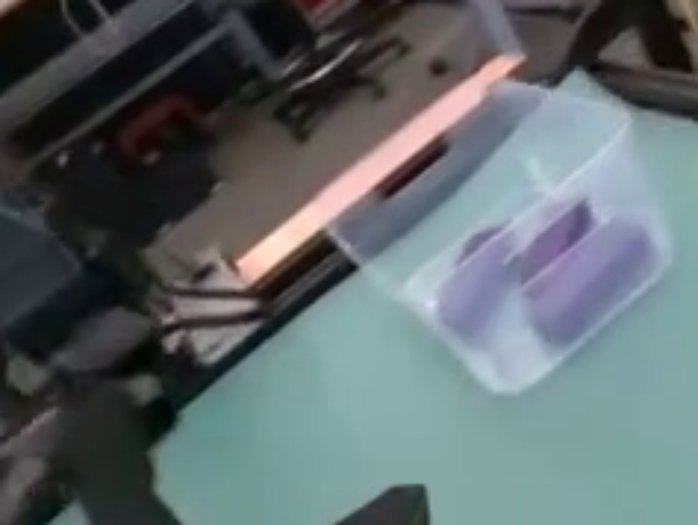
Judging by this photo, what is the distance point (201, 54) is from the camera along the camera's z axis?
12.784ft

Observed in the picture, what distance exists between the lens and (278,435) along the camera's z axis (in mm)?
573

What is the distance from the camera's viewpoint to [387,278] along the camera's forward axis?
598mm

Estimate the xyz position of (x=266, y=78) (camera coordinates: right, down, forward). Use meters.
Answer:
(-0.289, -0.703, 3.934)

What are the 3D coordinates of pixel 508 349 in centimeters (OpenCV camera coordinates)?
(7.7, 4.2, 45.5)

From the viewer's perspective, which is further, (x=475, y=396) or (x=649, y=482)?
(x=475, y=396)

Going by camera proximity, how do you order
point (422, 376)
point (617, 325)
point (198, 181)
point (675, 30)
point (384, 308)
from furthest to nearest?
point (198, 181), point (675, 30), point (384, 308), point (422, 376), point (617, 325)

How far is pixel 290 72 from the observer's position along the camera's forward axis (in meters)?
3.941

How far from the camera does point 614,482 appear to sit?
37.8 centimetres

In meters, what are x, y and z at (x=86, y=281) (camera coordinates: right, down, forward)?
(-0.154, 0.014, 0.627)

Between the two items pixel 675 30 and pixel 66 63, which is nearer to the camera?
pixel 675 30

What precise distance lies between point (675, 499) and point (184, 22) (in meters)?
3.705

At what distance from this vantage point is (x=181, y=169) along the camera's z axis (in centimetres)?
378.3

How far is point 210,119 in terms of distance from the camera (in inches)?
157.96

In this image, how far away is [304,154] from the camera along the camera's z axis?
140.05 inches

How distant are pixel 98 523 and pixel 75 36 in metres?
3.846

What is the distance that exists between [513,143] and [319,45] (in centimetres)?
339.5

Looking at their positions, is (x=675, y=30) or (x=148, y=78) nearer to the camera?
(x=675, y=30)

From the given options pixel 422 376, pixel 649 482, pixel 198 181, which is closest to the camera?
pixel 649 482

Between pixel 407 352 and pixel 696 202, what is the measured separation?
0.605ft

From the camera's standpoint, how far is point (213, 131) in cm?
403.5

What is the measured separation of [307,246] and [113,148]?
11.060 feet

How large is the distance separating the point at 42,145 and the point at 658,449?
382.3 cm
